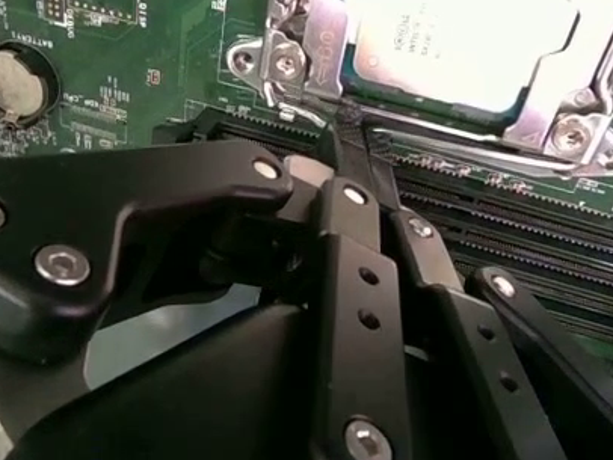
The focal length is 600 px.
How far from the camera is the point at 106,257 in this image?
75 mm

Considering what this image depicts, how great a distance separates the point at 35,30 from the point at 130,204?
10.6 cm

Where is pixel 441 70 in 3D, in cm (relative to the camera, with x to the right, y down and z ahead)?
(3.1, -3.6, 13.4)

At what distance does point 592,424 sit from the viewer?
93mm

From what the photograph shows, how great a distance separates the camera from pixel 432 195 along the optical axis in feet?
0.524

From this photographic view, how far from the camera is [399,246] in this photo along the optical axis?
0.381 feet

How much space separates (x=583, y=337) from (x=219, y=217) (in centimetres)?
12.2

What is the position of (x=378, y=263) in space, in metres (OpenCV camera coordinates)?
(0.012, 0.005, 0.098)

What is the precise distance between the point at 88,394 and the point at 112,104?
122mm

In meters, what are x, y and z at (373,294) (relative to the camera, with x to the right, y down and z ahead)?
(0.010, 0.009, 0.089)

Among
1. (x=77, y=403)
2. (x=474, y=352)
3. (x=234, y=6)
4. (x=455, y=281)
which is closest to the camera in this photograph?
(x=77, y=403)

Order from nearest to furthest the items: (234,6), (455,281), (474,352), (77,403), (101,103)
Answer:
(77,403) < (474,352) < (455,281) < (234,6) < (101,103)

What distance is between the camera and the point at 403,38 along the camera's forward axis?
132 millimetres

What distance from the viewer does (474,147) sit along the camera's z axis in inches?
5.80

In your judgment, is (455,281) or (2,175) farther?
(455,281)

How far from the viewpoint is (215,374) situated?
73 mm

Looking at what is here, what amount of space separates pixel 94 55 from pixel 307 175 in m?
0.081

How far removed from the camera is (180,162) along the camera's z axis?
3.90 inches

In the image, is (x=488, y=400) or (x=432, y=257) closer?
(x=488, y=400)

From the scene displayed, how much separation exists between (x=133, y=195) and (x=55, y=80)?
0.102 meters

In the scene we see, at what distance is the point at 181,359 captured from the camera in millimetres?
73

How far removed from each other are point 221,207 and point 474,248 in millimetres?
90

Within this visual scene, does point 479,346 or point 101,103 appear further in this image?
point 101,103
